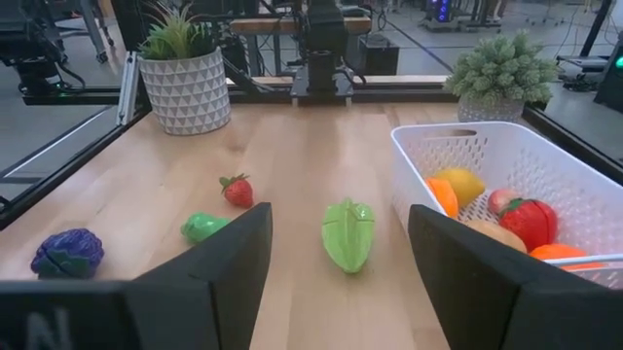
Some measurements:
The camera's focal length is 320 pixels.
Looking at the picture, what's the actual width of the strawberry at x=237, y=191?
around 31 mm
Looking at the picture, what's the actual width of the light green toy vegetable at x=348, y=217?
around 45 mm
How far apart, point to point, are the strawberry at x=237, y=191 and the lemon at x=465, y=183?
around 248 mm
